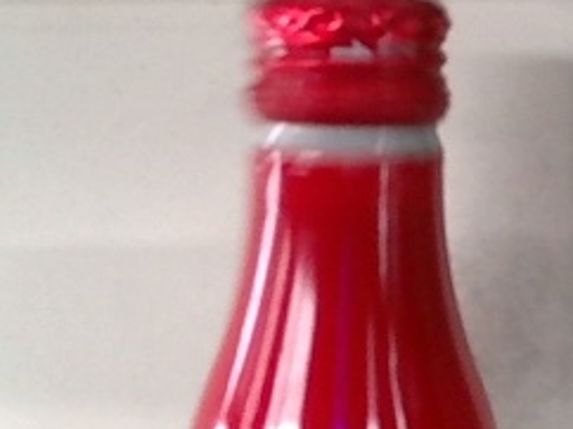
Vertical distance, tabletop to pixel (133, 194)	0.0 centimeters
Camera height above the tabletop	19.0 centimeters
